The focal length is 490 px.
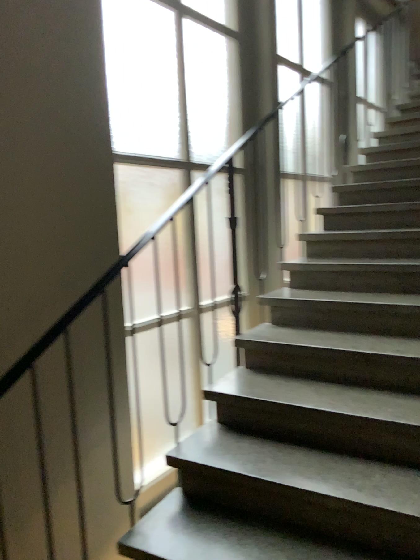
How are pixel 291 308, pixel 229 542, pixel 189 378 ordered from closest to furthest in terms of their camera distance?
pixel 229 542
pixel 189 378
pixel 291 308

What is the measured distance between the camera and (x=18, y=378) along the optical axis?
5.63 feet

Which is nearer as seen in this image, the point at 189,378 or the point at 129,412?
the point at 129,412

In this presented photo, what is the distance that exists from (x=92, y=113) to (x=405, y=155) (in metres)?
2.78

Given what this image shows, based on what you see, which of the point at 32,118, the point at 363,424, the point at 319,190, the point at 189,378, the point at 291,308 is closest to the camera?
the point at 32,118

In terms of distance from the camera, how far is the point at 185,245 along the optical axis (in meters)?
2.17

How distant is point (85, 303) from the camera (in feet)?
5.47

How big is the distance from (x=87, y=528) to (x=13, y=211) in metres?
1.31

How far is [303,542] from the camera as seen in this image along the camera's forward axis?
161 cm

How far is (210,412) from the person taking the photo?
2228 mm

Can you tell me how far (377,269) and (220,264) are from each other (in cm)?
101

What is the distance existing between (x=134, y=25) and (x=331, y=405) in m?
2.10

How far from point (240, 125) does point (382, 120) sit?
1595 mm

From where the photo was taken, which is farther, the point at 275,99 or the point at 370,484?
the point at 275,99

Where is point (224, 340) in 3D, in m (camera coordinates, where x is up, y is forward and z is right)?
(-0.31, 2.52, 0.07)

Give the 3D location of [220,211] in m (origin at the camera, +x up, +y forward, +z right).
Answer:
(0.46, 3.25, 0.07)

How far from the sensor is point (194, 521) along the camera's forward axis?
175 cm

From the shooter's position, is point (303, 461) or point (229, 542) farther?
point (303, 461)

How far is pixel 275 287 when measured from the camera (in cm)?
307

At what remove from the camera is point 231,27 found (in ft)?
10.5

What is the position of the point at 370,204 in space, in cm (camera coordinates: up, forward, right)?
(52, 334, 110)

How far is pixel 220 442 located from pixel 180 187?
1508 millimetres

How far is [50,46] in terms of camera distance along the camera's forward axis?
178 centimetres
